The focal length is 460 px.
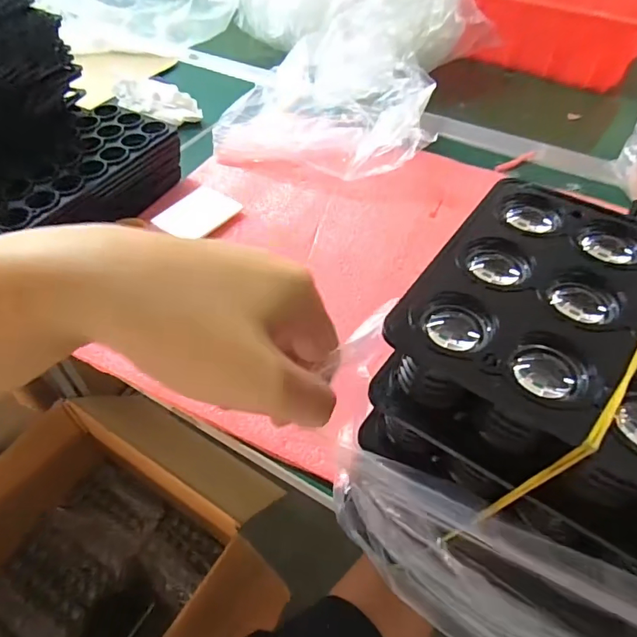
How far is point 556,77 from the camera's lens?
2.220 ft

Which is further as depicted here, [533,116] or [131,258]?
[533,116]

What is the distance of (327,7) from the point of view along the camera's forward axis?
59.0 centimetres

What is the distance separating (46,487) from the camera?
83.1cm

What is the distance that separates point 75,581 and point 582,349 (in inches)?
38.08

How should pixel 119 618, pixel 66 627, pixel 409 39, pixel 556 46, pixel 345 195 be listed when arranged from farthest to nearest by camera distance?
1. pixel 119 618
2. pixel 66 627
3. pixel 556 46
4. pixel 409 39
5. pixel 345 195

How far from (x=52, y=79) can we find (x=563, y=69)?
64.5 centimetres

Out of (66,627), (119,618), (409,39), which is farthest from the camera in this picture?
(119,618)

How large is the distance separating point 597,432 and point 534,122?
63.9 centimetres

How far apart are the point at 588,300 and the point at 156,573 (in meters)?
0.92

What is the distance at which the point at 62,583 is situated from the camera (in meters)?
0.80

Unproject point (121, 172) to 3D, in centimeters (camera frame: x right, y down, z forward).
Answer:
(-18.0, -13.1, 41.7)

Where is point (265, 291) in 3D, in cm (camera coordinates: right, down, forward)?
(-1.9, -0.9, 15.9)

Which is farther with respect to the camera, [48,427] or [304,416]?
[48,427]

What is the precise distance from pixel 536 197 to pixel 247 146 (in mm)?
381

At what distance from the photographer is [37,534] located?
82.5 centimetres

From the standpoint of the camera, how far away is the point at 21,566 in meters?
0.80

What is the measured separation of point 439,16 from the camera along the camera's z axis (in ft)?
1.90

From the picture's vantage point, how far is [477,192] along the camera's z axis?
1.552 feet

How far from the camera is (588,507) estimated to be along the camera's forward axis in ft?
0.46

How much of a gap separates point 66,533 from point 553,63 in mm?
1117

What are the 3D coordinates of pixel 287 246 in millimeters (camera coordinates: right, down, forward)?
(-30, -64, 424)

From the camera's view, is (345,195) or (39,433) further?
(39,433)
